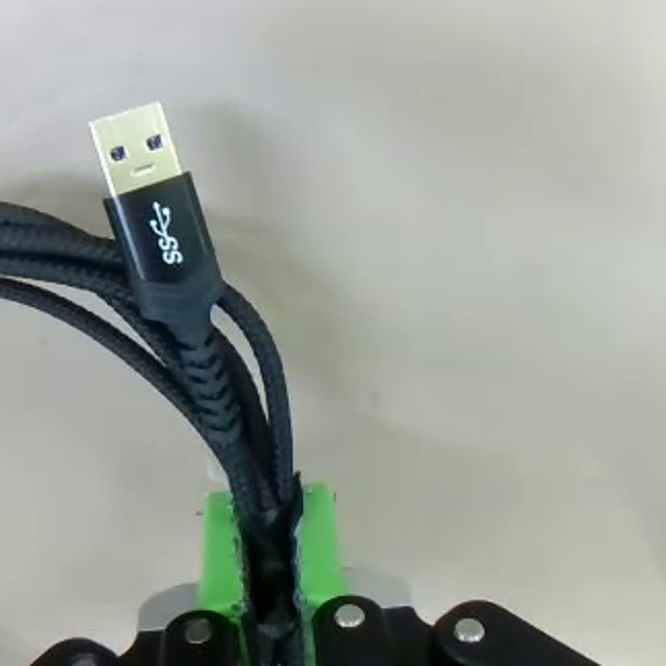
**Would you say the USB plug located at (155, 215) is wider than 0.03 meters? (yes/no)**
no

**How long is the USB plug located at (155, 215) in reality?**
about 0.038 meters

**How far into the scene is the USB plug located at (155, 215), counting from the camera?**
about 0.112 meters

